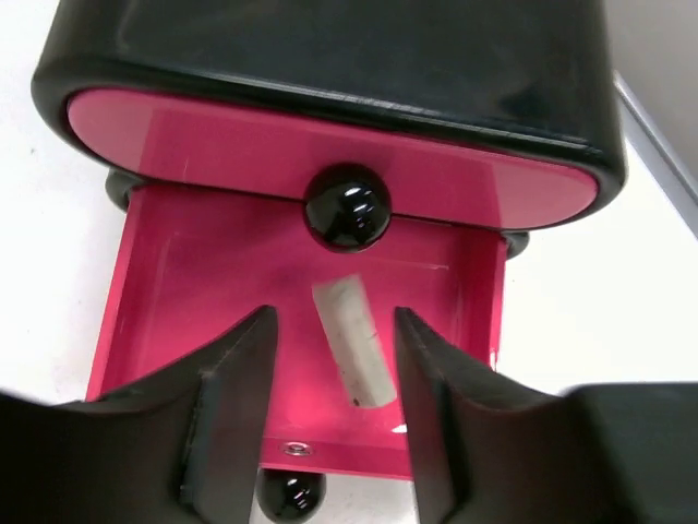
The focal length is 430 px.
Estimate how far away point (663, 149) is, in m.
0.394
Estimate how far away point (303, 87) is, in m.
0.115
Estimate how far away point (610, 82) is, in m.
0.134
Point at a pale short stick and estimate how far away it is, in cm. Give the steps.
Pixel: (354, 344)
Opposite edges: (332, 351), (378, 337)
Apparent size = √((378 - 332)² + (351 - 337)²) = 48 px
Real size ≈ 2.0 cm
Distance = focal length × real size / apparent size = 430 × 2.0 / 48 = 17.9 cm
